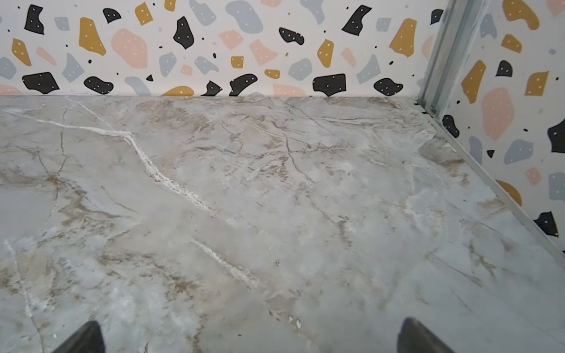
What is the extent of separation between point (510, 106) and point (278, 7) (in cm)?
33.0

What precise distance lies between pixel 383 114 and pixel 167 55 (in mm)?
348

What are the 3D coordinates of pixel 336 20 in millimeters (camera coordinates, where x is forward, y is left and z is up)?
(461, -80, 223)

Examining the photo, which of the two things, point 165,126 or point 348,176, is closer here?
point 348,176

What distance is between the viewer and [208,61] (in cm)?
47.8

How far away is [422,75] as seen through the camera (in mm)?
518

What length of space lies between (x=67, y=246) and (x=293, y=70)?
1.296 feet

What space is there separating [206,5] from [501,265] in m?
0.454

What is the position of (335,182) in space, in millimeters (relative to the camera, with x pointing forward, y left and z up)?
(321, -53, -5)

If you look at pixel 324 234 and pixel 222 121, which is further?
pixel 222 121

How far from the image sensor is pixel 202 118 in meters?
0.409

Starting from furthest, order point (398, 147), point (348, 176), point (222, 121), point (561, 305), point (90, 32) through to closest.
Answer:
point (90, 32) → point (222, 121) → point (398, 147) → point (348, 176) → point (561, 305)

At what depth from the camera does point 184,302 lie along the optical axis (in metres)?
0.209

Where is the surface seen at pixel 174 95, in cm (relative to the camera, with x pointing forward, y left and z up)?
(50.4, 19.2, 13.3)

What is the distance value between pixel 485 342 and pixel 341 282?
9.1 cm

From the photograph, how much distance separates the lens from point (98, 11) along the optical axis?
42.2 cm

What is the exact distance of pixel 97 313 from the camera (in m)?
0.197

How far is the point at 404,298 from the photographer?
0.747 feet

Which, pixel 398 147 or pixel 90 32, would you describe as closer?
pixel 398 147

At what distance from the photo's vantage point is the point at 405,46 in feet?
1.610

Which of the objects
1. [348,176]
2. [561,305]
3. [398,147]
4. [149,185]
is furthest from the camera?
[398,147]

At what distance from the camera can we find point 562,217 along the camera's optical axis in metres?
0.343

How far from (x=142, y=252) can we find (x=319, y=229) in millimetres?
150
